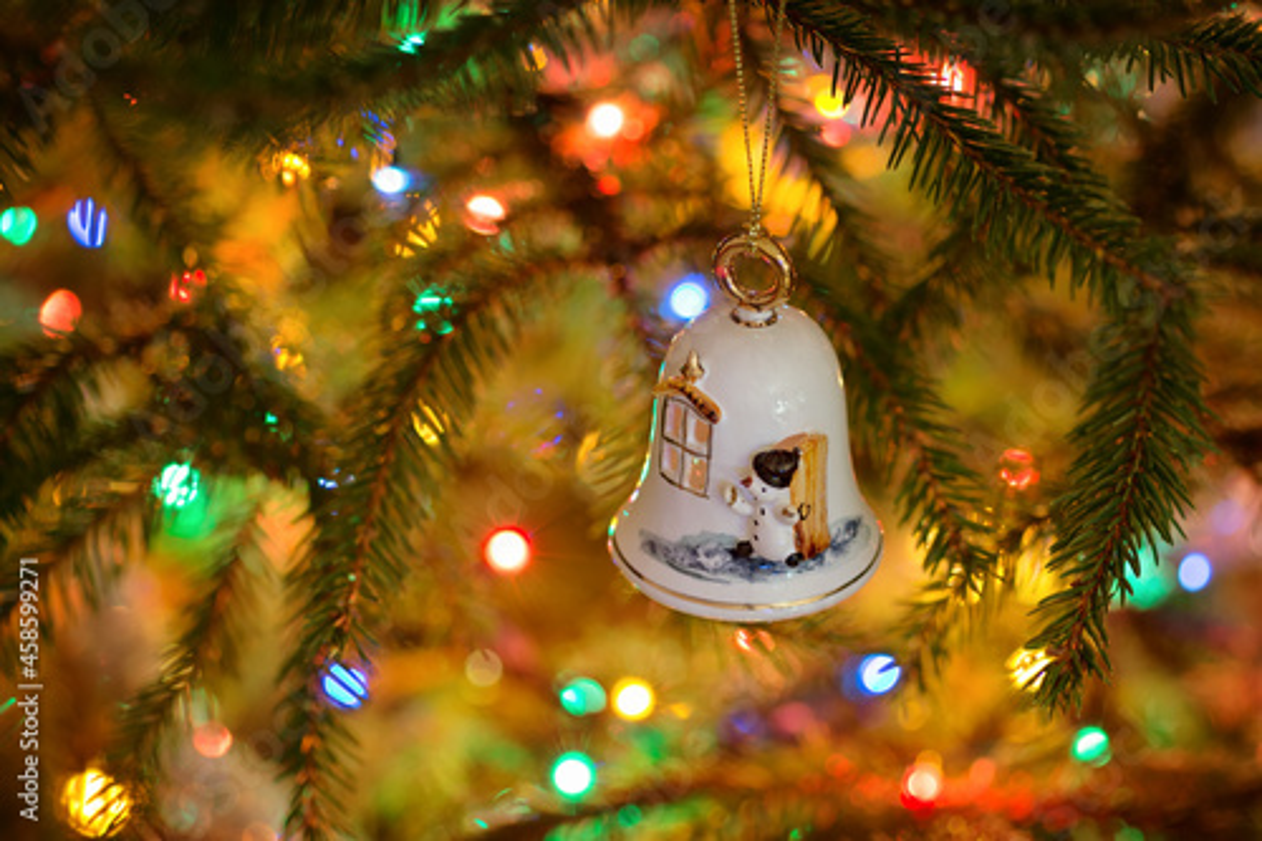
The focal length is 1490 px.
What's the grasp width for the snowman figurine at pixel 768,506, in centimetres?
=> It's about 1.6 centimetres across.
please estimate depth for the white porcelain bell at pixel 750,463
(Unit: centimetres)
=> Around 31.6 centimetres.
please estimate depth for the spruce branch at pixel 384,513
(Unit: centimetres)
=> 32.8 centimetres.
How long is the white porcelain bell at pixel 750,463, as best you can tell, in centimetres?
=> I'd say 8.2 centimetres.
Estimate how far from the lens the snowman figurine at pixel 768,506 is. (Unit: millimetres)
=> Looks like 316 millimetres.
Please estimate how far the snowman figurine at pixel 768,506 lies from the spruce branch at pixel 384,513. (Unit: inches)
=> They're about 3.3 inches apart.
